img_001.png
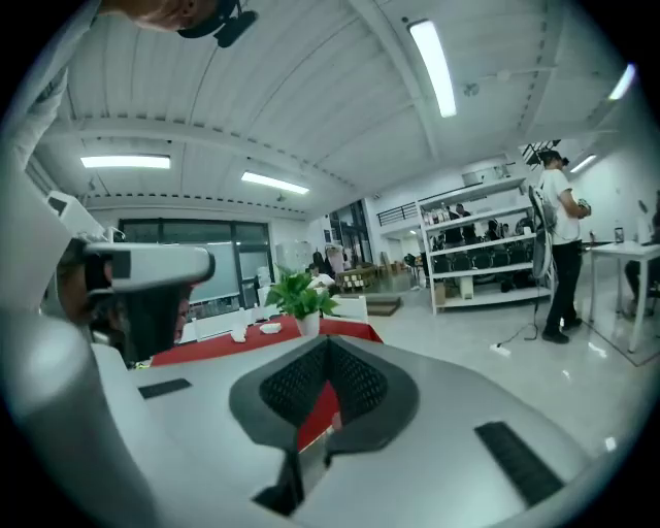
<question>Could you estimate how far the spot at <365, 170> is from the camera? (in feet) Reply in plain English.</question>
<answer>About 9.5 ft.</answer>
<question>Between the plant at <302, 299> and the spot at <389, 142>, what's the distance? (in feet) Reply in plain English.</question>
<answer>That's roughly 9.3 ft.</answer>
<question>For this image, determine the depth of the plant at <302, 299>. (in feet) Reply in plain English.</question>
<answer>Somewhere near 1.8 ft.</answer>
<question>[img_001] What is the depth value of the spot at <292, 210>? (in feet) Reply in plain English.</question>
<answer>I'd estimate 14.4 ft.</answer>
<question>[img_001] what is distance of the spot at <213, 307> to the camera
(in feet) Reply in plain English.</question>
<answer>Estimated at 9.4 ft.</answer>
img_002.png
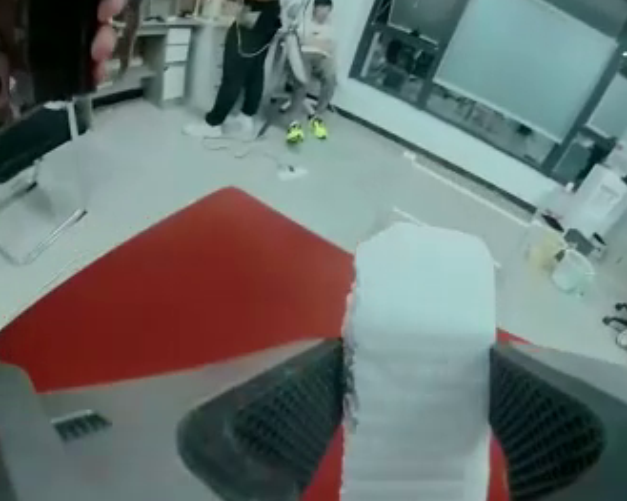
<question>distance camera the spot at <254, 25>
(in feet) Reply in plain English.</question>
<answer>Estimated at 5.6 ft.</answer>
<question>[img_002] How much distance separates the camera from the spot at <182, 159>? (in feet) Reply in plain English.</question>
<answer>Roughly 6.4 ft from the viewpoint.</answer>
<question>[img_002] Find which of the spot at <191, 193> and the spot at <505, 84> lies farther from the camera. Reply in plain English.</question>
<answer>The farther one is the spot at <505, 84>.</answer>
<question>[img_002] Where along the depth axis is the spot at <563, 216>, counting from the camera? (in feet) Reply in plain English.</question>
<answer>Estimated at 6.5 ft.</answer>
